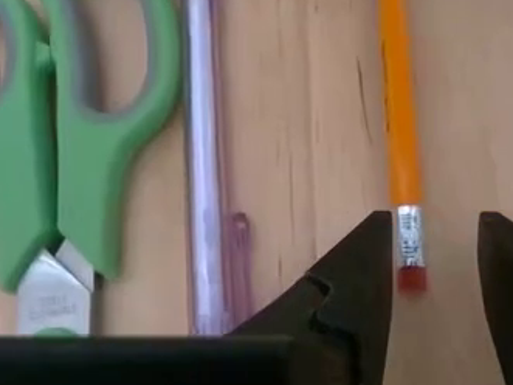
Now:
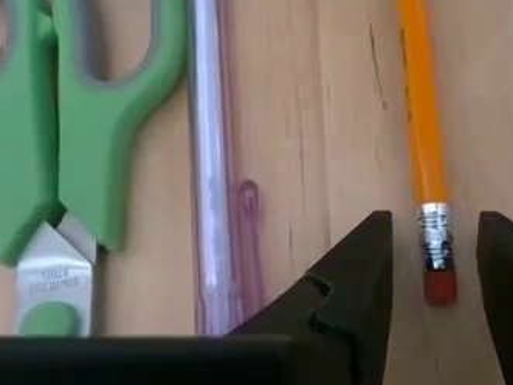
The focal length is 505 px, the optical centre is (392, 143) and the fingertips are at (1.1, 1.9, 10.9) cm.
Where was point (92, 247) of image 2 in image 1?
[89, 275]
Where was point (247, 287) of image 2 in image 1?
[238, 315]
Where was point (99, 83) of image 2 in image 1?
[97, 114]
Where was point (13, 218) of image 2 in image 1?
[14, 247]
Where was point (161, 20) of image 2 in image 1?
[158, 53]
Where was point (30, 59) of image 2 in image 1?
[28, 88]
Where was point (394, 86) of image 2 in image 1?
[379, 117]
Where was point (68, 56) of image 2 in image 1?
[67, 87]
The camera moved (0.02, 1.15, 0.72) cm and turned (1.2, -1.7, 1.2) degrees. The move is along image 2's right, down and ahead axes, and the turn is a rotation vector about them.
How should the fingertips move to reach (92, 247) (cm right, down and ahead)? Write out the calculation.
In image 1: (89, 275)
Lens distortion: small
Corrected for the turn = (89, 275) rotated by (-1.2, 1.7, -1.2) degrees = (110, 290)
Disparity in y = 290 - 247 = 43 px
Pixels from centre = 290 - 143 = 147 px
Depth = (focal length × move down - pixels from centre × move ahead) / disparity = (505 × 1.15 - 147 × 0.72) / 43 = (580.75 - 105.84) / 43 = 474.91 / 43 = 11.0 cm
Right of the camera = (x - centre x) × depth / focal length = (92 - 392) × 11.0 / 505 = -6.5 cm
Down from the camera = (y - centre y) × depth / focal length = (247 - 143) × 11.0 / 505 = 2.3 cm
From the fingertips = (right, down, depth) - fingertips = (-6.5, 2.3, 11.0) - (1.1, 1.9, 10.9) = (-7.6, 0.4, 0.1) cm
Between the fingers? no
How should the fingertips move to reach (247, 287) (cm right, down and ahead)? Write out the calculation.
In image 1: (238, 315)
Lens distortion: small
Corrected for the turn = (238, 315) rotated by (-1.2, 1.7, -1.2) degrees = (257, 328)
Disparity in y = 328 - 287 = 41 px
Pixels from centre = 328 - 143 = 185 px
Depth = (focal length × move down - pixels from centre × move ahead) / disparity = (505 × 1.15 - 185 × 0.72) / 41 = (580.75 - 133.2) / 41 = 447.55 / 41 = 10.9 cm
Right of the camera = (x - centre x) × depth / focal length = (247 - 392) × 10.9 / 505 = -3.1 cm
Down from the camera = (y - centre y) × depth / focal length = (287 - 143) × 10.9 / 505 = 3.1 cm
From the fingertips = (right, down, depth) - fingertips = (-3.1, 3.1, 10.9) - (1.1, 1.9, 10.9) = (-4.2, 1.2, 0.0) cm
Between the fingers? maybe
